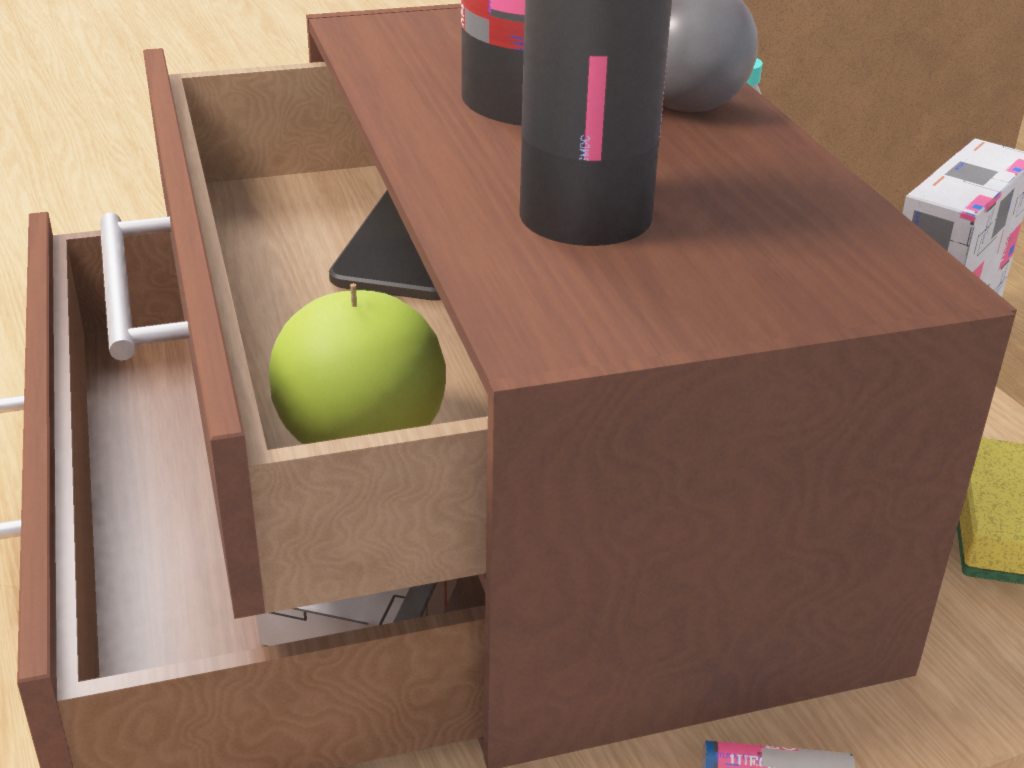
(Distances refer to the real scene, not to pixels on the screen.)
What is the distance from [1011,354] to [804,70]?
659 millimetres

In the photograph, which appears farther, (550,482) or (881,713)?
(881,713)

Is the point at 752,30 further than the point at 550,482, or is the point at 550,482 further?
the point at 752,30

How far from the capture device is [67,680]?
0.517 meters

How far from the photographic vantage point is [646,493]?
0.519m

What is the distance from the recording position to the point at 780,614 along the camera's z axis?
0.584m

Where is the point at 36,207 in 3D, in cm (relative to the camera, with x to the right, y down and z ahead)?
(-37.7, -14.0, 103.6)

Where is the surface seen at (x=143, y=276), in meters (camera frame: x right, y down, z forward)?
(-0.240, -0.070, 0.852)

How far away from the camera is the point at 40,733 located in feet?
1.681

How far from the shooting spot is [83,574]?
0.607m

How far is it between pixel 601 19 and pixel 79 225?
2.050ft

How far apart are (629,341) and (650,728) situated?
0.664ft

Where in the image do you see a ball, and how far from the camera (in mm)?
[708, 53], 648 mm

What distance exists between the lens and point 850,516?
561mm

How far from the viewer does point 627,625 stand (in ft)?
1.833

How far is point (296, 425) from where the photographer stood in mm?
562

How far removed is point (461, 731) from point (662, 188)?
0.874ft

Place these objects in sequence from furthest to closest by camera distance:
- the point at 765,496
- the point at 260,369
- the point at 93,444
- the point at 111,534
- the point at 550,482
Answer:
the point at 93,444, the point at 111,534, the point at 260,369, the point at 765,496, the point at 550,482
